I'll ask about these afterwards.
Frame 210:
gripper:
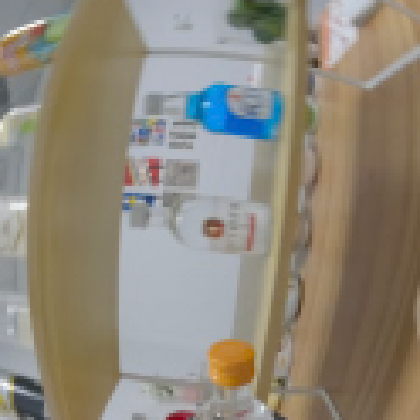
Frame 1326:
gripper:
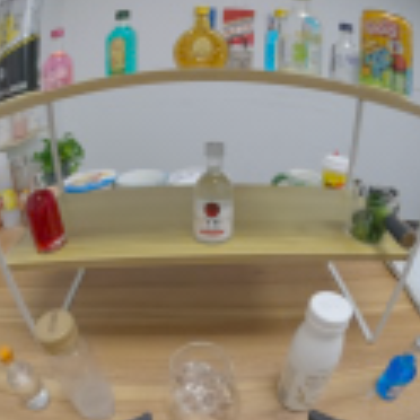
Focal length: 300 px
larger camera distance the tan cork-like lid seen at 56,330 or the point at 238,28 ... the point at 238,28
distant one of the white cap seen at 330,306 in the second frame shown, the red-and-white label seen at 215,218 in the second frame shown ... the red-and-white label
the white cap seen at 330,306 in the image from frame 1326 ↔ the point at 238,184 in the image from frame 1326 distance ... 269 millimeters
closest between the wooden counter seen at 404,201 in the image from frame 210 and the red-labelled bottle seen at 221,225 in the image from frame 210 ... the red-labelled bottle
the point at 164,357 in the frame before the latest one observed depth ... 1826 millimeters
